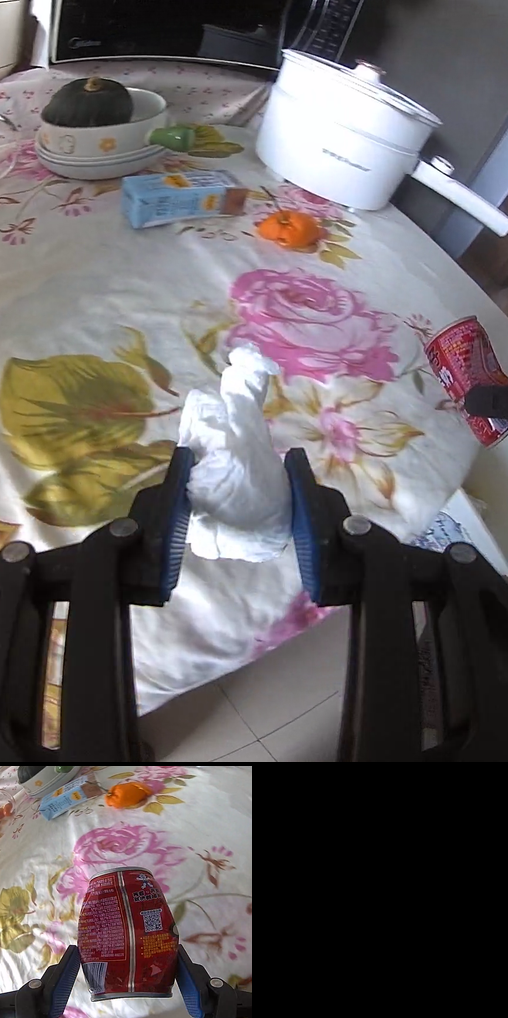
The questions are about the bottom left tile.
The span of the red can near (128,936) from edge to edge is 61 mm.
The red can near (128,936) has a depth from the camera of 99 mm.
